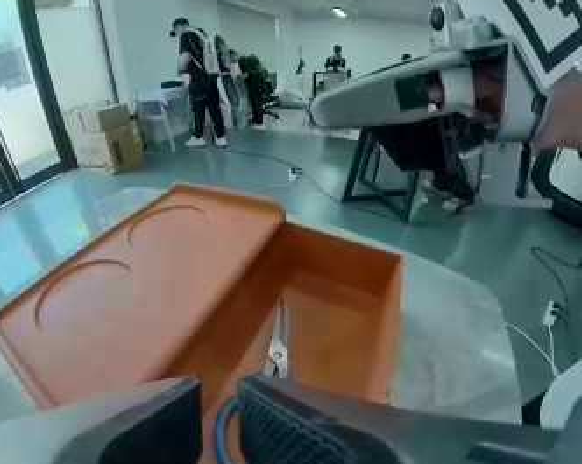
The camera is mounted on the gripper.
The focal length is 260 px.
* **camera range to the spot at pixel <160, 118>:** 2.82 meters.
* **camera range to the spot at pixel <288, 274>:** 0.27 meters.
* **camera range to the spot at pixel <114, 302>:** 0.15 meters.
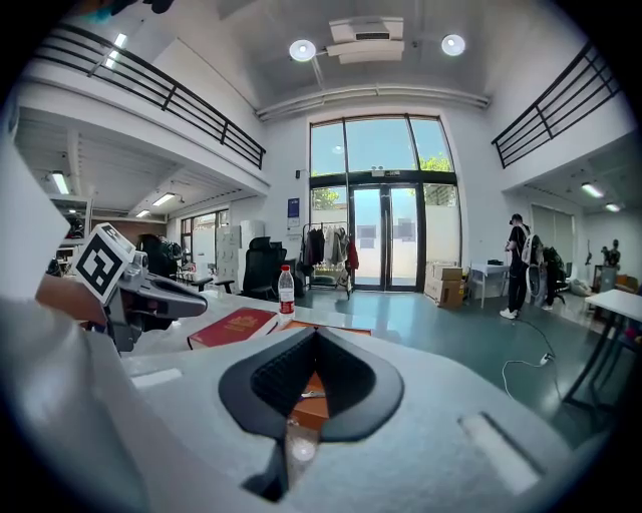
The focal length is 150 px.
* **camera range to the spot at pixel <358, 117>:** 3.12 meters.
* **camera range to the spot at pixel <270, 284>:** 1.64 meters.
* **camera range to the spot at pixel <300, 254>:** 3.38 meters.
